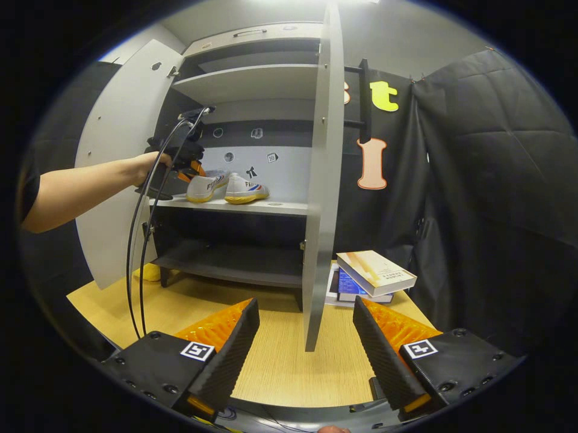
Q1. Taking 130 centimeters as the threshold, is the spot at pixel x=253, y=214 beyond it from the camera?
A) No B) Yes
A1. A

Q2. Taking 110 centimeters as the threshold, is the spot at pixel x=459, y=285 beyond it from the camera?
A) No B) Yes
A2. A

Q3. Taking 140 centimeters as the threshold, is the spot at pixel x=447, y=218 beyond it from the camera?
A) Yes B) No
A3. B

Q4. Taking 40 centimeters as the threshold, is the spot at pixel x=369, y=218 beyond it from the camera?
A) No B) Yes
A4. B

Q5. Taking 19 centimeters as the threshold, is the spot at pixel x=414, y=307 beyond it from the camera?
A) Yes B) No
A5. A

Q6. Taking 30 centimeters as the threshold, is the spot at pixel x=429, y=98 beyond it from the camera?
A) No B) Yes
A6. B

